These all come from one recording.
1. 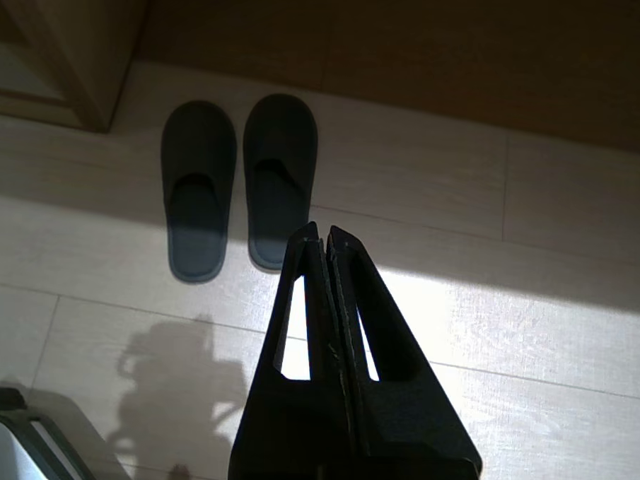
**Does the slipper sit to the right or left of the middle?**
left

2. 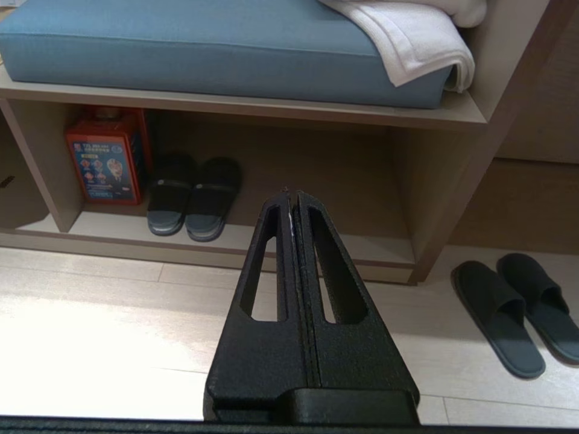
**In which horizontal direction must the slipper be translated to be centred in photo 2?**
left

